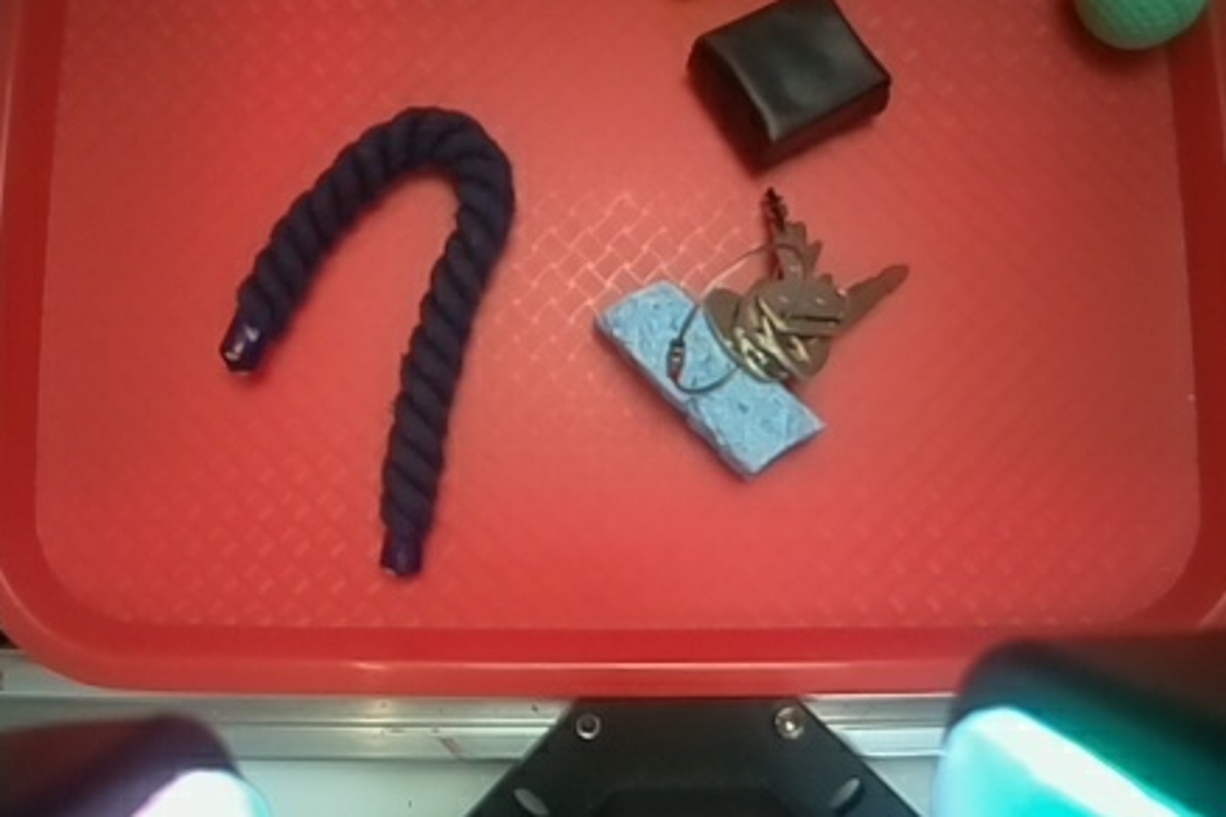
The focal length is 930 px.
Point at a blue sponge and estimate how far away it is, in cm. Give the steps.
Location: (751, 418)
Endpoints: (628, 297), (782, 452)
Size in pixels = √((782 − 628)² + (452 − 297)²) = 218 px
Physical size ≈ 6.4 cm
Distance = focal length × physical size / size in pixels = 930 × 6.4 / 218 = 27.3 cm
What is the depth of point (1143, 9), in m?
0.279
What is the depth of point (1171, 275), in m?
0.299
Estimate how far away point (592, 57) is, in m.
0.300
